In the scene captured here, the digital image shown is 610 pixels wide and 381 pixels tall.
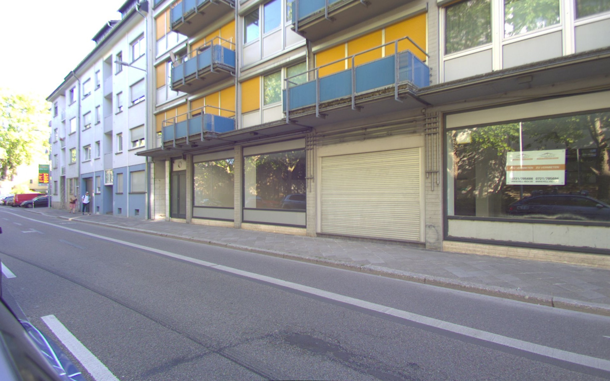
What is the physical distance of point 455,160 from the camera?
830 centimetres

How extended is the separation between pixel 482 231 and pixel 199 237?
8955mm

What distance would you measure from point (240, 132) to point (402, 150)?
5.90 metres

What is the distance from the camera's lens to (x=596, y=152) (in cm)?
1234

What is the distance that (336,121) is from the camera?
9567mm

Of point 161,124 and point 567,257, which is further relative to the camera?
point 161,124

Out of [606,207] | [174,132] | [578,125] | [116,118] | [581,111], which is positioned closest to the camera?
[581,111]

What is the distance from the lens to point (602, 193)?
16049 millimetres

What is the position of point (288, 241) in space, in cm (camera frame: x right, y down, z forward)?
(-36, 156, 984)

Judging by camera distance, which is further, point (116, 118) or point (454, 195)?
point (116, 118)

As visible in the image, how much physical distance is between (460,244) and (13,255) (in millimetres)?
11459

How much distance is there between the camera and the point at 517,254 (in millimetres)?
6774

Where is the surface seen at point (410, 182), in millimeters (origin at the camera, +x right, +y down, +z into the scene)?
(2917, -190, 8394)

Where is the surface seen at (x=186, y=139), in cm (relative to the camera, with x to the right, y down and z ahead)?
(-473, -200, 1313)

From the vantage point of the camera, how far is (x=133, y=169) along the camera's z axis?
20534 mm

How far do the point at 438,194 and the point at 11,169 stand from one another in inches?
4070

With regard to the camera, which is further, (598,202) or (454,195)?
(598,202)

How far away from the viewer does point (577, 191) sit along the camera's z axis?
1677cm

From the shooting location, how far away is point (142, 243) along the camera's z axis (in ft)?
35.6

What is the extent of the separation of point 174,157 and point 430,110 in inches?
524

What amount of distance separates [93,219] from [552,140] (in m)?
25.3

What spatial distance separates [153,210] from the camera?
60.4 feet

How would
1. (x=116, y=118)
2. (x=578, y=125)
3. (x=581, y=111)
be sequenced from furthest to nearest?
(x=116, y=118) > (x=578, y=125) > (x=581, y=111)
